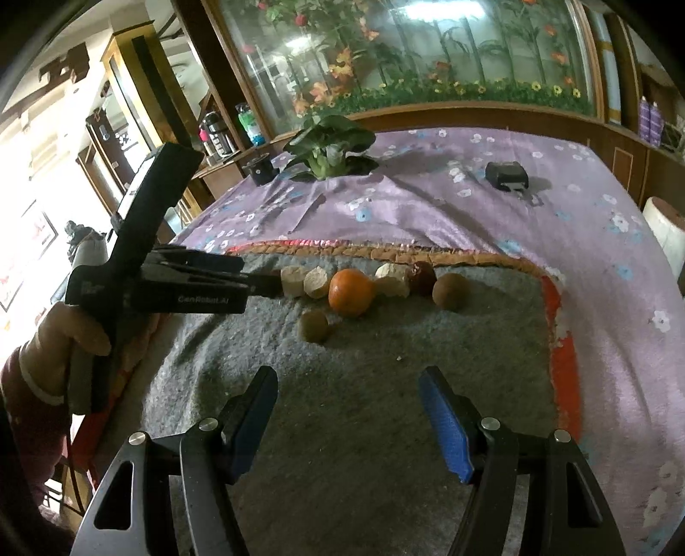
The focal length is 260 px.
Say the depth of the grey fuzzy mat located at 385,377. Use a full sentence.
Measured from the camera, the grey fuzzy mat located at 385,377 is 157 mm away.
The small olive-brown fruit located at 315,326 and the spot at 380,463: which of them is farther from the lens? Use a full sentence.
Between the spot at 380,463 and the small olive-brown fruit located at 315,326, the one that lies farther from the camera is the small olive-brown fruit located at 315,326.
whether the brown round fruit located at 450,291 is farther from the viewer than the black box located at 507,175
no
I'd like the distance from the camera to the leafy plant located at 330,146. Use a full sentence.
Relative to the camera, the leafy plant located at 330,146 sits at a depth of 345 mm.
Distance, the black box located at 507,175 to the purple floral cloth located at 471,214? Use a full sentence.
Between the black box located at 507,175 and the purple floral cloth located at 471,214, the distance is 85 mm.
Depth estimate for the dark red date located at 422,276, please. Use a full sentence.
The distance from the camera to the dark red date located at 422,276 comes out to 175 mm.
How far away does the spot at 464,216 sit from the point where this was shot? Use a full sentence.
The spot at 464,216 has a depth from the camera of 245 mm.
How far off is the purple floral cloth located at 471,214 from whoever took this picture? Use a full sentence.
Along the camera's viewing axis, the purple floral cloth located at 471,214 is 245 mm out.
